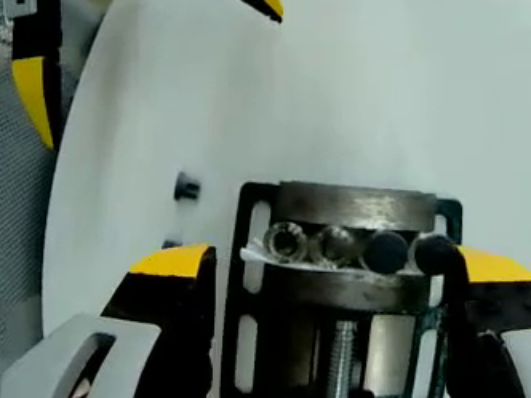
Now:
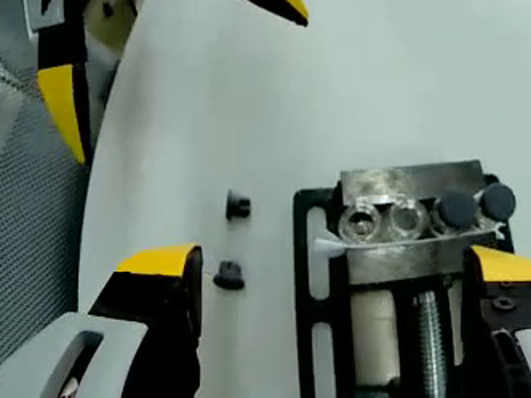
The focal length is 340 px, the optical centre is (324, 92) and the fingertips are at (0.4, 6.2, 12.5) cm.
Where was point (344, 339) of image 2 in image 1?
[266, 336]
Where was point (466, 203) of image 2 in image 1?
[396, 251]
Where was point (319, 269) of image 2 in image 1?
[254, 264]
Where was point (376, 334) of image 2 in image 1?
[293, 344]
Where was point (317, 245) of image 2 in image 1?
[244, 253]
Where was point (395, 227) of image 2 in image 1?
[321, 254]
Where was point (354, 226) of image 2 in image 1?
[278, 243]
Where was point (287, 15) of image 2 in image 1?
[261, 9]
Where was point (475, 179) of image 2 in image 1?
[422, 216]
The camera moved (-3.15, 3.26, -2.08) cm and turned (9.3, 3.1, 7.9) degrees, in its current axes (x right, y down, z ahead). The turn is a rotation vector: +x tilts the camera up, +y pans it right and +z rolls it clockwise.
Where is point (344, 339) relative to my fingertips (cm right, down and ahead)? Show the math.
Match in image 1: (266, 336)
Lens distortion: too large to triangulate
Estimated depth ≈ 15.5 cm
Right of the camera ≈ 1.1 cm
Down from the camera ≈ 14.0 cm
From the fingertips = (right, down, depth) − fingertips = (1.1, 14.0, 15.5) − (0.4, 6.2, 12.5) = (0.7, 7.8, 3.0) cm
Would the fingertips close on that exact spot? no
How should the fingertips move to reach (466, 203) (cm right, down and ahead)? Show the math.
Match in image 1: (396, 251)
Lens distortion: noticeable, but triangulation still works here
Without the rotation = (396, 251) rotated by (-9.3, -3.1, -7.9) degrees = (410, 310)
Disparity in y = 310 − 203 = 107 px
Pixels from centre = 310 − 92 = 218 px
Depth = (focal length × move down − pixels from centre × move ahead) / disparity = (340 × 3.26 − 218 × (-2.08)) / 107 = (1108.4 − (-453.44)) / 107 = 1561.84 / 107 = 14.6 cm
Right of the camera ≈ 6.8 cm
Down from the camera ≈ 5.3 cm
From the fingertips = (right, down, depth) − fingertips = (6.8, 5.3, 14.6) − (0.4, 6.2, 12.5) = (6.4, -0.9, 2.1) cm
Would the fingertips close on that exact spot? no
